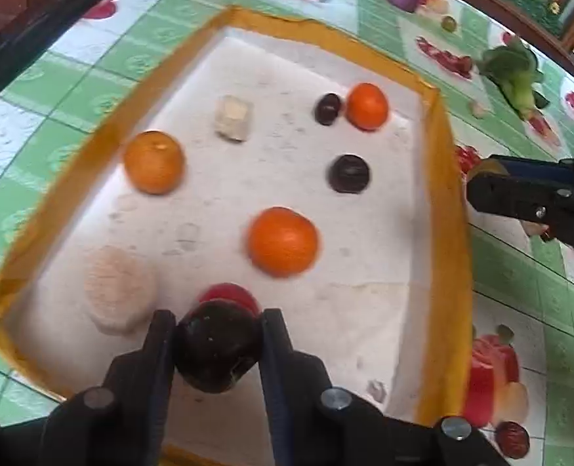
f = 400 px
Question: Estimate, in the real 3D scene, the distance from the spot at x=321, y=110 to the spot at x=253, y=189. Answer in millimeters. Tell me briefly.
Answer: Best guess: 89 mm.

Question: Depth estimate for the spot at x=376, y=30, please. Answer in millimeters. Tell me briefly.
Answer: Roughly 422 mm.

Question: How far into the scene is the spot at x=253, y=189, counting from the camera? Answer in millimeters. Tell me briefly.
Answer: Roughly 230 mm from the viewpoint.

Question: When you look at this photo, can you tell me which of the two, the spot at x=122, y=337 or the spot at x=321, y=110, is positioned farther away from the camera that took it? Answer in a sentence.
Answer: The more distant is the spot at x=321, y=110.

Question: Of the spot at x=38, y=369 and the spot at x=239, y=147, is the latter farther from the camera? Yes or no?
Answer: yes

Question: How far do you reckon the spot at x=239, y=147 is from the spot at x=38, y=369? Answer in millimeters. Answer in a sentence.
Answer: The distance is about 170 mm.

